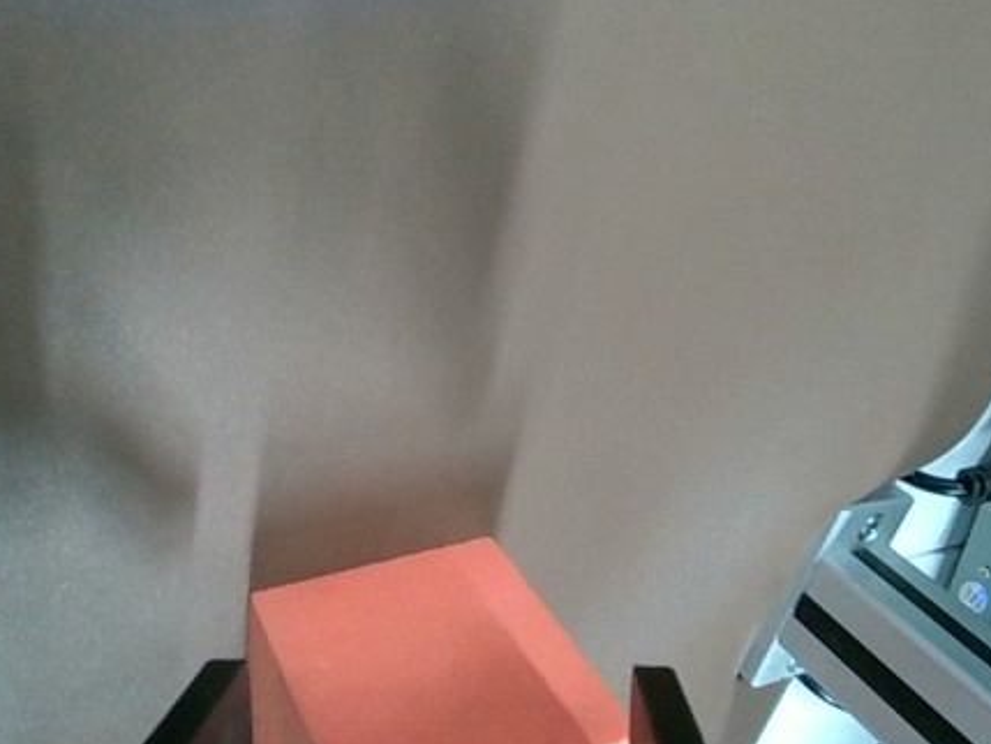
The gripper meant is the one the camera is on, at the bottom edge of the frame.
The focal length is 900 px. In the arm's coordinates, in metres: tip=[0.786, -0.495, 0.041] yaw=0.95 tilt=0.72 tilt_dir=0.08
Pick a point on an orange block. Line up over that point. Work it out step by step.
Orange block: pixel (440, 740)
Going straight down, the gripper lands at: (440, 729)
Offset right in the picture ≈ -0.001 m
Offset up in the picture ≈ 0.002 m
Picture right, in the arm's axes = (cos(yaw), sin(yaw)) = (cos(0.95), sin(0.95)) = (0.582, 0.813)
Picture up, in the arm's axes = (-sin(yaw), cos(yaw)) = (-0.813, 0.582)
Move = offset right · picture right + offset up · picture up = -0.001 · (0.582, 0.813) + 0.002 · (-0.813, 0.582) = (-0.002, 0.000) m
Goal = tip + move = (0.786, -0.495) + (-0.002, 0.000) = (0.784, -0.495) m
Length of the move = √((-0.002)² + 0.000²) = 0.002 m
Lined up already (within 0.02 m)? 0.002 < 0.02, so yes
